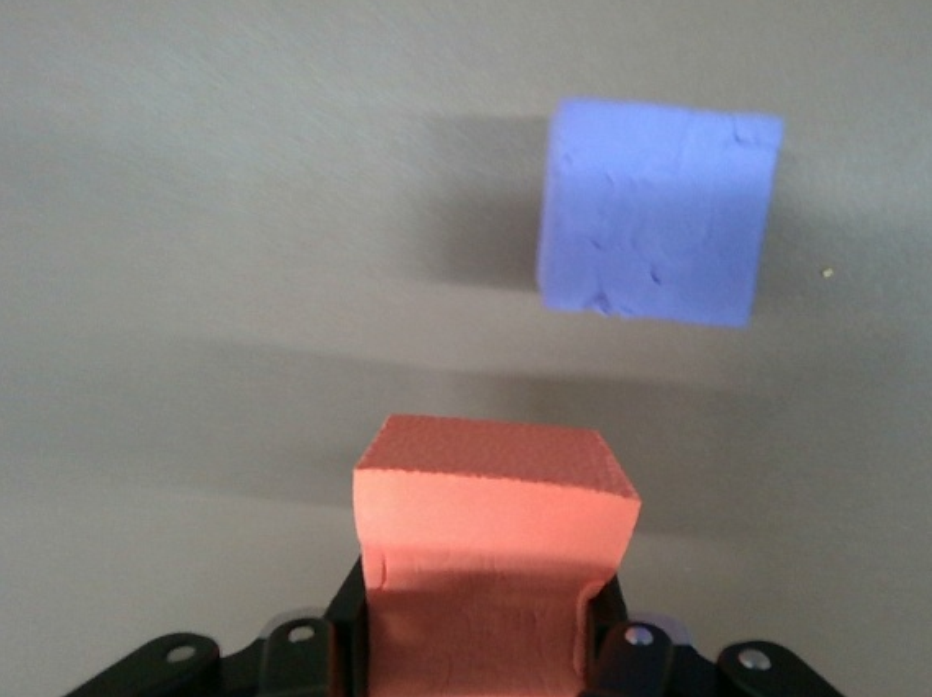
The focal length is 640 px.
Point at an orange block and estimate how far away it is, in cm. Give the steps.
Pixel: (497, 526)
Edges: (366, 582), (598, 589)
Apparent span = sqrt((598 - 366)^2 + (589 - 582)^2) = 232 px
Actual span: about 4.9 cm
Depth = focal length * actual span / apparent span = 640 * 4.9 / 232 = 13.5 cm
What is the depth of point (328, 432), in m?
0.257
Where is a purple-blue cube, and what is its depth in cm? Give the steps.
Pixel: (657, 193)
Edges: (545, 201), (763, 222)
Apparent span = sqrt((763 - 545)^2 + (222 - 201)^2) = 219 px
Actual span: about 6.3 cm
Depth = focal length * actual span / apparent span = 640 * 6.3 / 219 = 18.4 cm
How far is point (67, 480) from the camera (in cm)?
26.1
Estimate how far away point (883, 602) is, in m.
0.282
